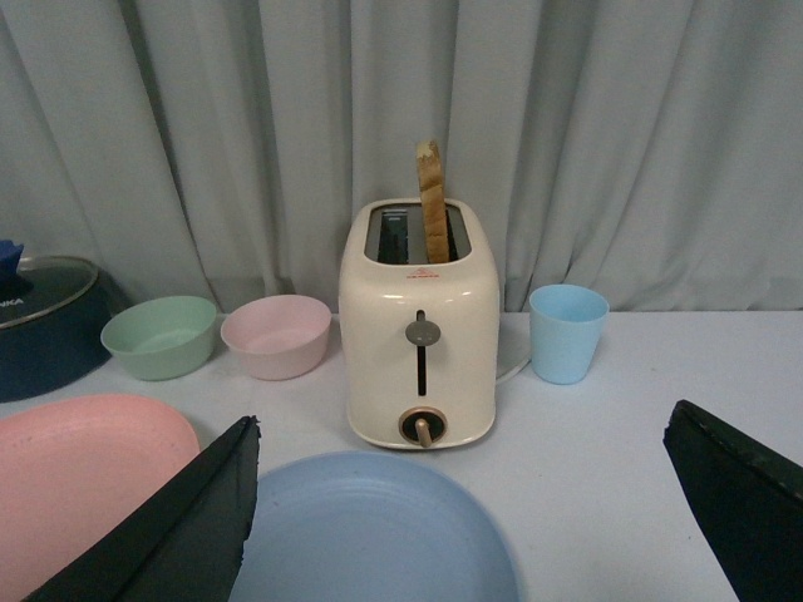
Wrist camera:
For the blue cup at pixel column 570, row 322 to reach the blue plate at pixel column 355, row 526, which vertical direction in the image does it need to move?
down
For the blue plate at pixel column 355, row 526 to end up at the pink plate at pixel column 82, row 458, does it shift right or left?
left
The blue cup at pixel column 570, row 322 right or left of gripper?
right
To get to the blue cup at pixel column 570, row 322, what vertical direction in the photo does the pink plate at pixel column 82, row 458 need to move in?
up
